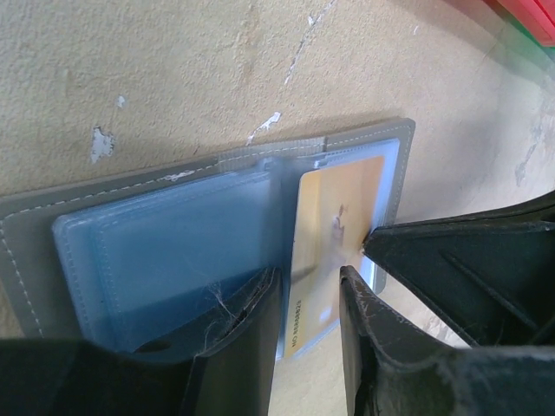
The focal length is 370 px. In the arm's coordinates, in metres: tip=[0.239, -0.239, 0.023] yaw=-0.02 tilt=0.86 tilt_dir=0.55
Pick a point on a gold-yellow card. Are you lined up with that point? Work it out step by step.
Gold-yellow card: at (339, 188)
Going straight down, the gripper lands at: (303, 271)
Gap right in the picture ≈ 0.018 m
Gap up in the picture ≈ 0.031 m
Picture right, in the arm's axes = (cos(yaw), sin(yaw)) = (cos(-0.02), sin(-0.02)) = (1.000, -0.020)
Picture up, in the arm's axes = (-sin(yaw), cos(yaw)) = (0.020, 1.000)
Move = gap right × picture right + gap up × picture up = 0.018 × (1.000, -0.020) + 0.031 × (0.020, 1.000) = (0.019, 0.031) m
Goal = tip + move = (0.239, -0.239) + (0.019, 0.031) = (0.258, -0.208) m
Length of the move = √(0.019² + 0.031²) = 0.036 m
Lined up (within 0.02 m)? 0.036 ≥ 0.02, so no
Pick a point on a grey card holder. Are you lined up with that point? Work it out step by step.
Grey card holder: at (17, 217)
Going straight down, the gripper lands at: (303, 271)
Gap right in the picture ≈ -0.080 m
Gap up in the picture ≈ 0.045 m
Picture right, in the arm's axes = (cos(yaw), sin(yaw)) = (cos(-0.02), sin(-0.02)) = (1.000, -0.020)
Picture up, in the arm's axes = (-sin(yaw), cos(yaw)) = (0.020, 1.000)
Move = gap right × picture right + gap up × picture up = -0.080 × (1.000, -0.020) + 0.045 × (0.020, 1.000) = (-0.079, 0.047) m
Goal = tip + move = (0.239, -0.239) + (-0.079, 0.047) = (0.160, -0.192) m
Length of the move = √((-0.079)² + 0.047²) = 0.092 m
Lined up (within 0.02 m)? 0.092 ≥ 0.02, so no
